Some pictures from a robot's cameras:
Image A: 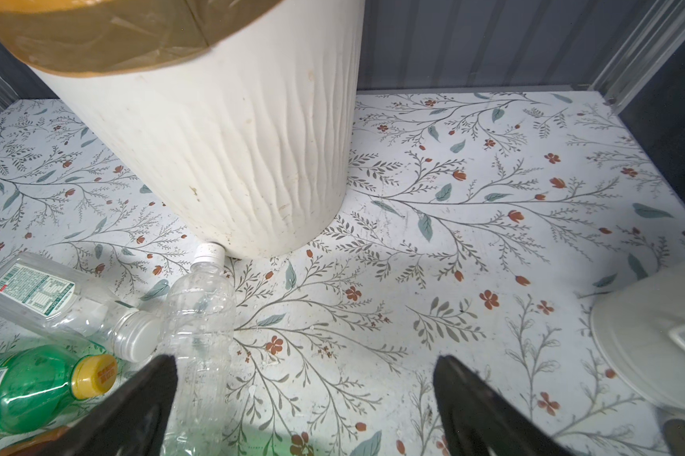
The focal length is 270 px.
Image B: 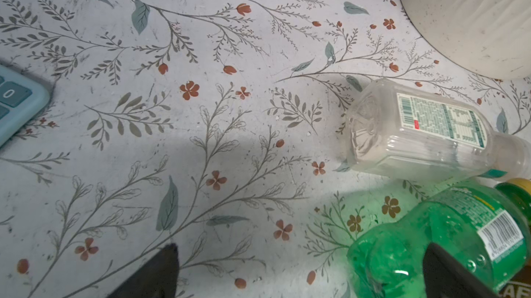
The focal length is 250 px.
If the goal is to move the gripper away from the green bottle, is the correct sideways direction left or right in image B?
left
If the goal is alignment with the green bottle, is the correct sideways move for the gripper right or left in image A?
left
